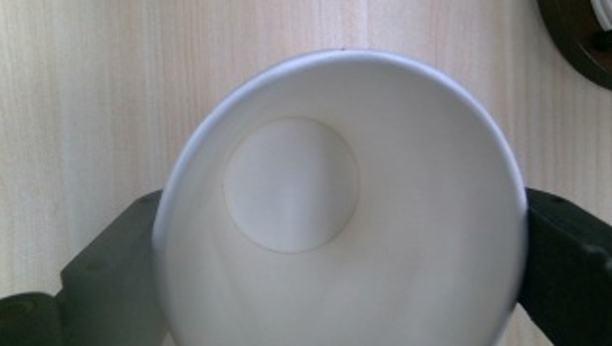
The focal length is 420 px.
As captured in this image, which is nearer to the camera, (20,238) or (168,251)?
(168,251)

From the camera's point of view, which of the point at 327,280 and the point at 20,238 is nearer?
the point at 327,280

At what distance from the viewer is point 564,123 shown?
0.604 ft

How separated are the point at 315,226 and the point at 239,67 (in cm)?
7.0

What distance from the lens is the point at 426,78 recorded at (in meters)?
0.077

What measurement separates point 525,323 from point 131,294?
0.581 feet

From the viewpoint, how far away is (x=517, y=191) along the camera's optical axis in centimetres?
8.2

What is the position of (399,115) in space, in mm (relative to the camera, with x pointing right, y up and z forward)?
(22, 13, 98)

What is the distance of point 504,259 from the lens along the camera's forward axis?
0.086 m

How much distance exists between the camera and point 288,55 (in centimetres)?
17.1

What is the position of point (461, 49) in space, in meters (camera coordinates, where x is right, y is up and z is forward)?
(0.066, 0.052, 0.179)

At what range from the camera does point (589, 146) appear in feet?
0.609

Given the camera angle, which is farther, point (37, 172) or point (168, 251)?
point (37, 172)

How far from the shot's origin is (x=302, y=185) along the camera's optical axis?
0.521ft

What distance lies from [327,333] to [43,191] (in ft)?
0.416

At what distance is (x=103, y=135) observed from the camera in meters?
0.164

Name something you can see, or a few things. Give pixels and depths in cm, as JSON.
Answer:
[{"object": "white paper cup", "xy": [337, 234], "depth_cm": 16.0}]
